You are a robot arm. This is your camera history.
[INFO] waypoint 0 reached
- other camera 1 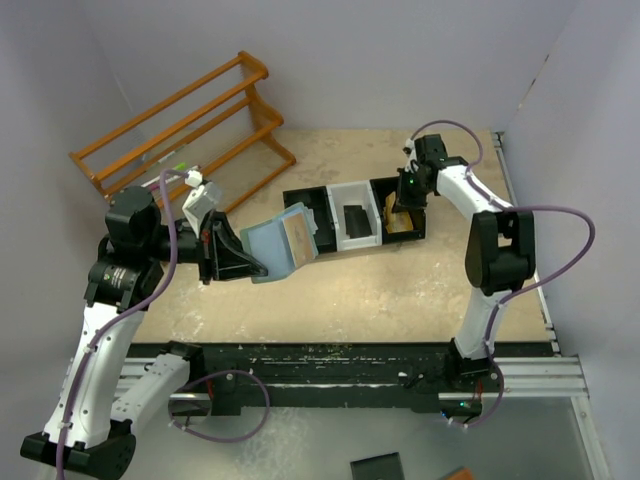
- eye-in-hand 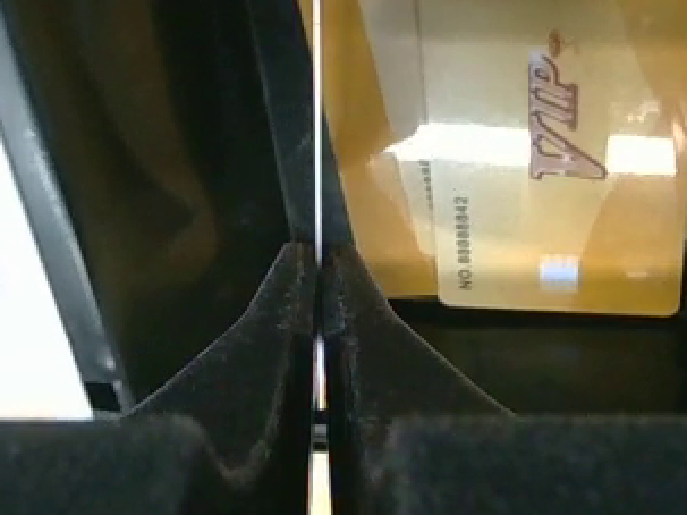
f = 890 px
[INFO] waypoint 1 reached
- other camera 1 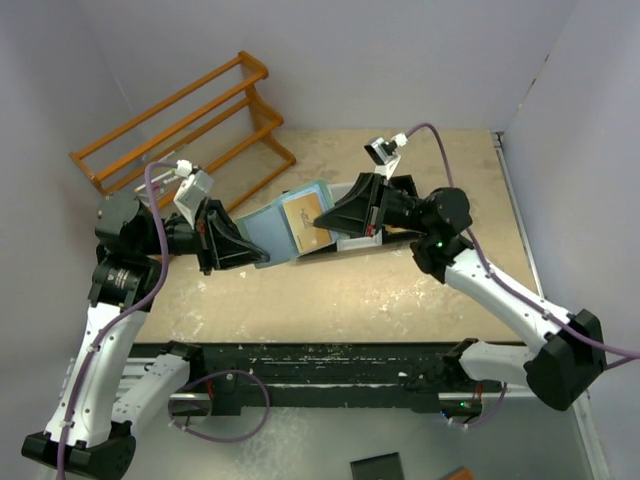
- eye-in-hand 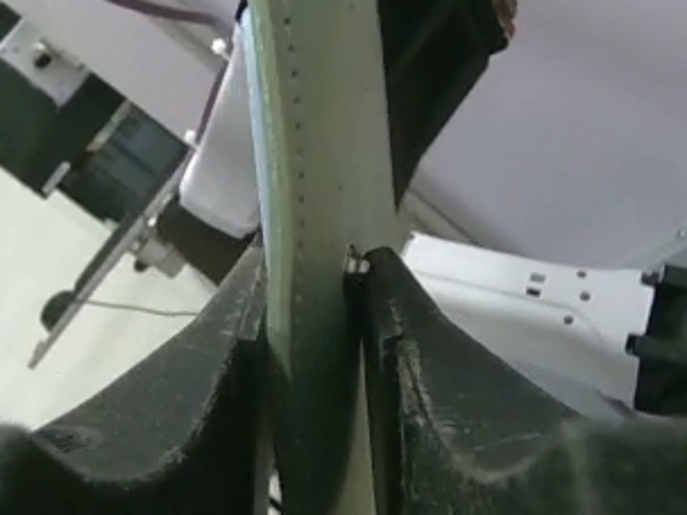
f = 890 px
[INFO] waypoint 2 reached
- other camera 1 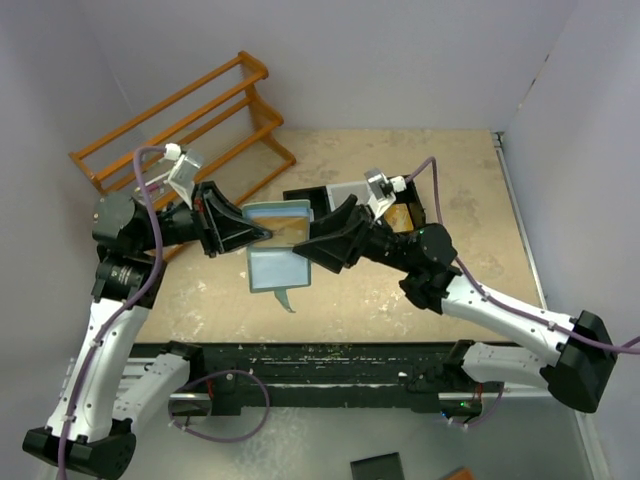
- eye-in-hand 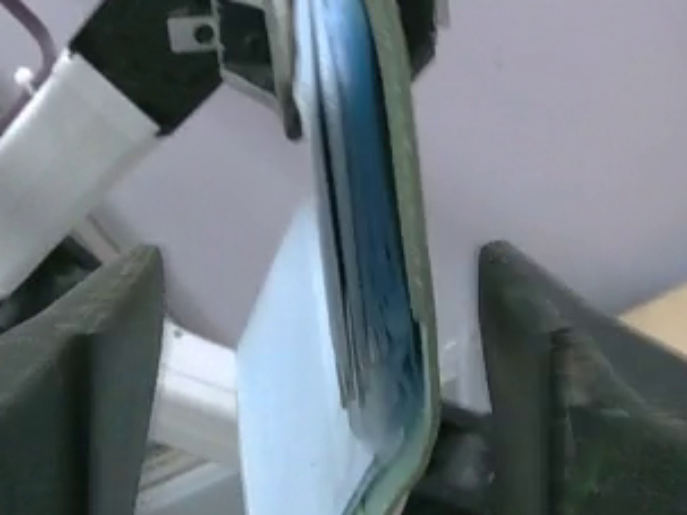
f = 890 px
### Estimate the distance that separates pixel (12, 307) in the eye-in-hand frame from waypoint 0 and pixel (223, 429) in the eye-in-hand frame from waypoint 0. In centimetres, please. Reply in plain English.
The straight-line distance between pixel (12, 307) in the eye-in-hand frame from waypoint 0 and pixel (223, 429) in the eye-in-hand frame from waypoint 0 is 9.1 cm.

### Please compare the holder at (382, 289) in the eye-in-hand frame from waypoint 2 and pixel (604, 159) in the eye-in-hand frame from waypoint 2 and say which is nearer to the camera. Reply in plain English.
Depth-wise, of the holder at (382, 289) in the eye-in-hand frame from waypoint 2 and pixel (604, 159) in the eye-in-hand frame from waypoint 2, the nearer is the holder at (382, 289) in the eye-in-hand frame from waypoint 2.

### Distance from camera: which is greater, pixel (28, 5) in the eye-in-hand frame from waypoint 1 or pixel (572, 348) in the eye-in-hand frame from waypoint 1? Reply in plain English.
Comparing pixel (28, 5) in the eye-in-hand frame from waypoint 1 with pixel (572, 348) in the eye-in-hand frame from waypoint 1, the object at greater depth is pixel (28, 5) in the eye-in-hand frame from waypoint 1.

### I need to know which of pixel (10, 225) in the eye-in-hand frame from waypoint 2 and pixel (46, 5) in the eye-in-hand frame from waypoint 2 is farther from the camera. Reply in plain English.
Seen from the camera, of pixel (10, 225) in the eye-in-hand frame from waypoint 2 and pixel (46, 5) in the eye-in-hand frame from waypoint 2 the further one is pixel (46, 5) in the eye-in-hand frame from waypoint 2.

